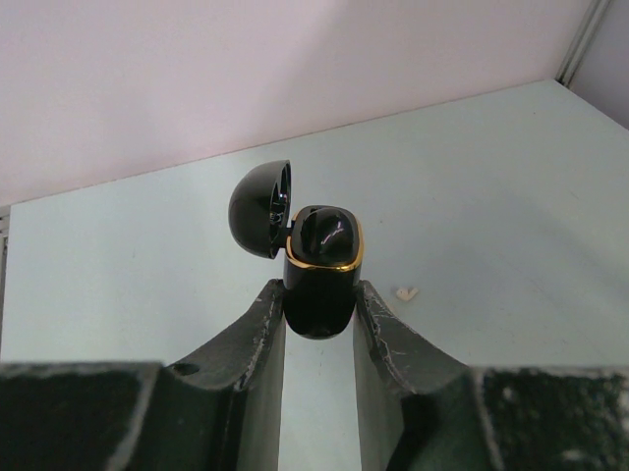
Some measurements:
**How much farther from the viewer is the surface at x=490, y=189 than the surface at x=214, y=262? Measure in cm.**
9.9 cm

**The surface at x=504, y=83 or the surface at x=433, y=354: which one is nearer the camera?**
the surface at x=433, y=354

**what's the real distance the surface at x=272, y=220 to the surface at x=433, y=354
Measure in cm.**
5.8 cm

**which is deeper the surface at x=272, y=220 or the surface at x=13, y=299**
the surface at x=13, y=299

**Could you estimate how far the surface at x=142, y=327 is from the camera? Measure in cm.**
53.7 cm

